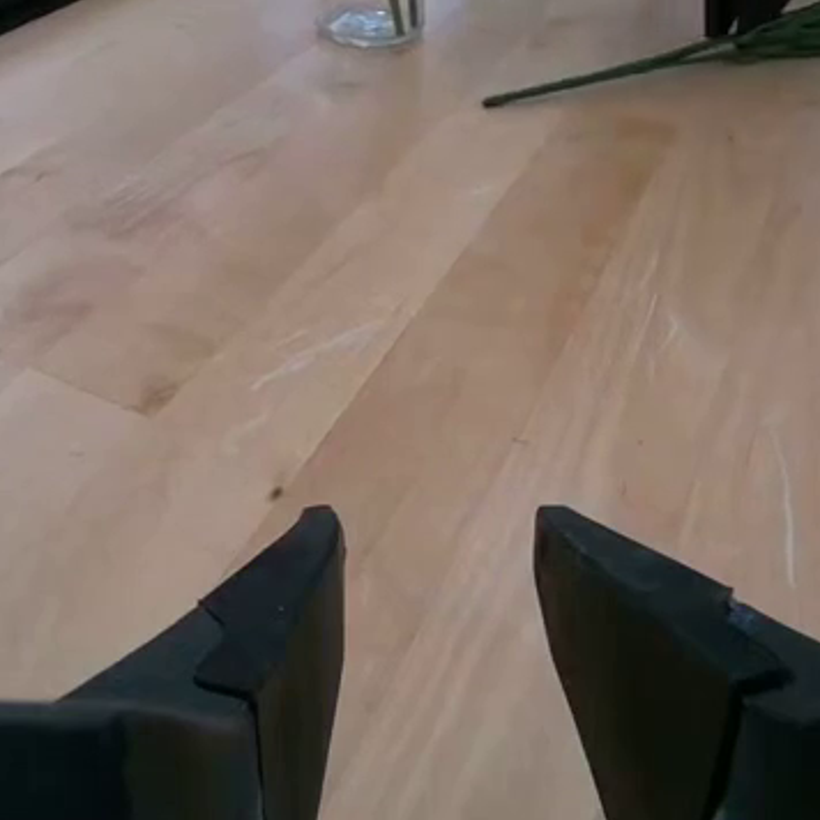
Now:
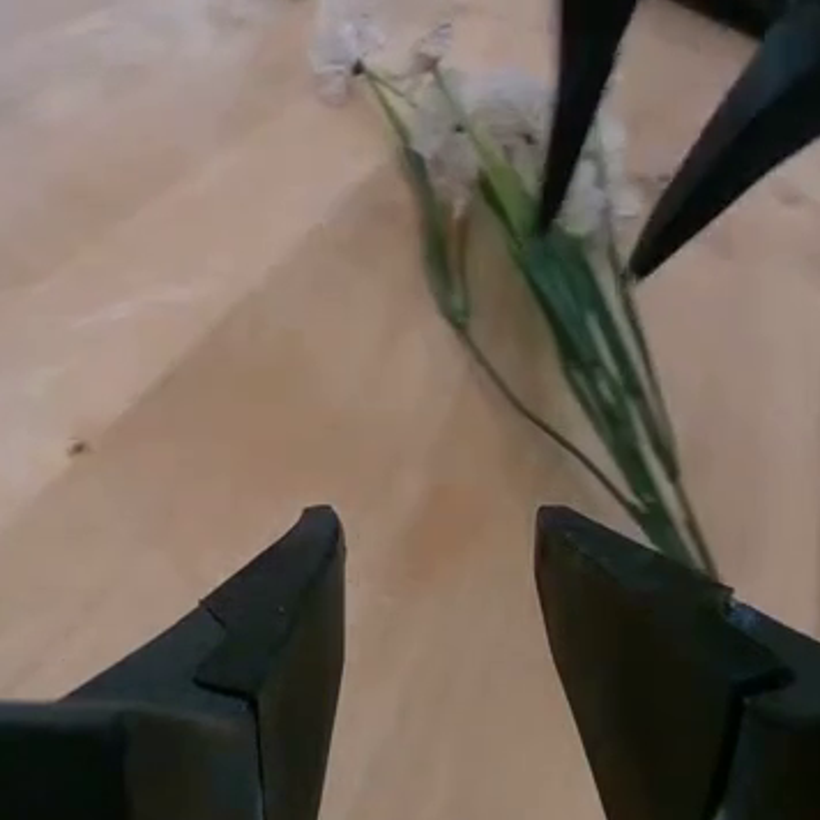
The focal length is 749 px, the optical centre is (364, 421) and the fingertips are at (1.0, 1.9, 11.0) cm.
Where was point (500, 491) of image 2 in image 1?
[692, 483]
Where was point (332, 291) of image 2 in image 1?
[489, 310]
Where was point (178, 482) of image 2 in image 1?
[370, 514]
